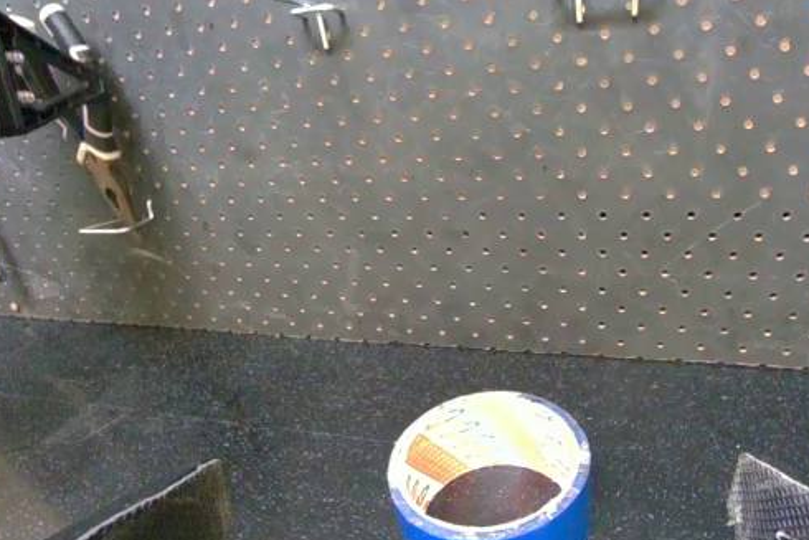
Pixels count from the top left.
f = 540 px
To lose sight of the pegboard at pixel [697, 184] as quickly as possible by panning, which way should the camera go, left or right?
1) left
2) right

1) left

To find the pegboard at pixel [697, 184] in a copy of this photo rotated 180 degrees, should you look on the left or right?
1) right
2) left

2) left

